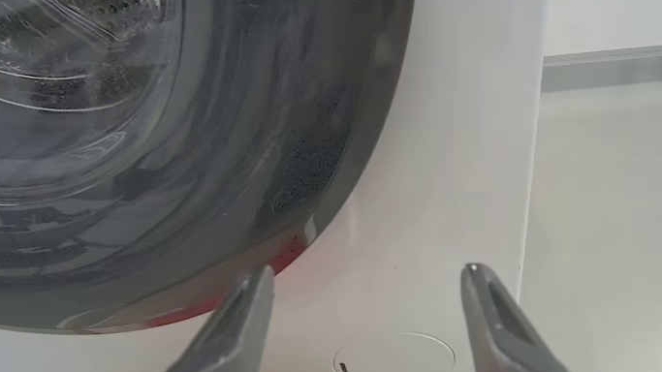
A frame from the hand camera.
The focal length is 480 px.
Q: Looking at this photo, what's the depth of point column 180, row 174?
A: 0.282 m
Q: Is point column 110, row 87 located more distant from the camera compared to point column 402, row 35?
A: yes
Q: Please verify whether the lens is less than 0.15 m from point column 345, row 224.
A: no
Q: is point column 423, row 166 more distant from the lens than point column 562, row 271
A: no
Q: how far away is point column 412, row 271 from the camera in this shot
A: 0.337 m
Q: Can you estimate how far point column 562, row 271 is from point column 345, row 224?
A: 0.396 m
